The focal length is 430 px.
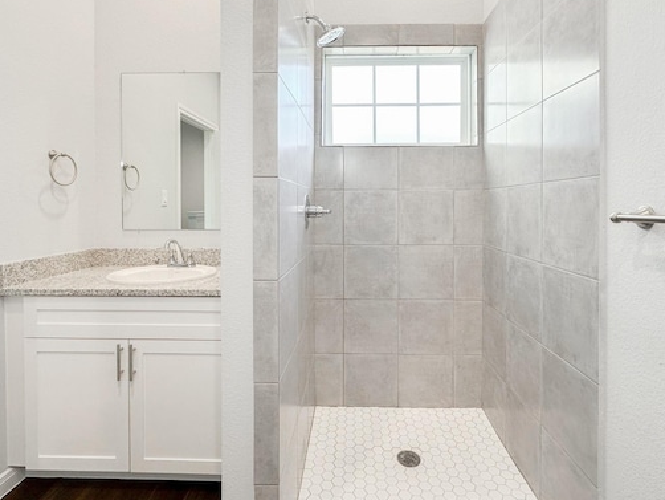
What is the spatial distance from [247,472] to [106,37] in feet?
7.76

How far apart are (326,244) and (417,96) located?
1.05 m

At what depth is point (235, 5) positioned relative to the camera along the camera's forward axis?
1215 mm

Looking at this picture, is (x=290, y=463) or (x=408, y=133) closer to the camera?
(x=290, y=463)

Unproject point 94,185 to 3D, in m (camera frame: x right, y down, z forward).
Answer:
(-1.33, -0.37, 2.45)

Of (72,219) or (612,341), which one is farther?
(72,219)

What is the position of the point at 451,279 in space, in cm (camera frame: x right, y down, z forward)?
(67, 16, 240)

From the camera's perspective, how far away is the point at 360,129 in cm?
255

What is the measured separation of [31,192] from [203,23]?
49.0 inches

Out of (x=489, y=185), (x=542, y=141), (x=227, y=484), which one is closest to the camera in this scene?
(x=227, y=484)

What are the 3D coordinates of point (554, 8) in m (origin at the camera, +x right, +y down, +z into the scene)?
(0.77, -0.84, 1.44)

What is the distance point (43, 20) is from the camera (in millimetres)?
2066

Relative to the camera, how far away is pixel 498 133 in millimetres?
2089

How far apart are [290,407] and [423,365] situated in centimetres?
110

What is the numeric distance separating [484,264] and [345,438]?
1158mm

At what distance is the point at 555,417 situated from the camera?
1.49m

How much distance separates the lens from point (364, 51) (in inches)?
95.8

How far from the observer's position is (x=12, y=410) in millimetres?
1877

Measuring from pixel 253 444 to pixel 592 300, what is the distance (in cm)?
108

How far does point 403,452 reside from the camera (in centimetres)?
197

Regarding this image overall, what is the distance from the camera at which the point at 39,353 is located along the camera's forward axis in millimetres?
1849

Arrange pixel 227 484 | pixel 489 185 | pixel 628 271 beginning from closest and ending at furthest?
1. pixel 628 271
2. pixel 227 484
3. pixel 489 185
